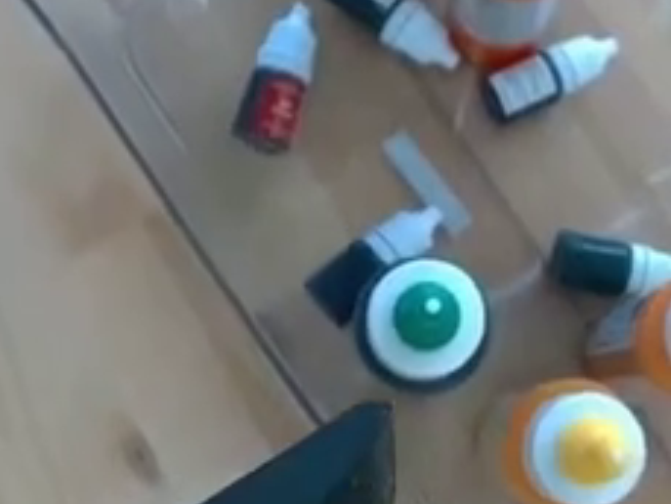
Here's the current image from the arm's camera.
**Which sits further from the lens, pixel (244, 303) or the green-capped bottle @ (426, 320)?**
I'd go with pixel (244, 303).

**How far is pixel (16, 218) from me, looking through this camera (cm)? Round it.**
Approximately 33 cm.

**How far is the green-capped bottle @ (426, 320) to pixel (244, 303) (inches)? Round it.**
Best guess: 5 in.

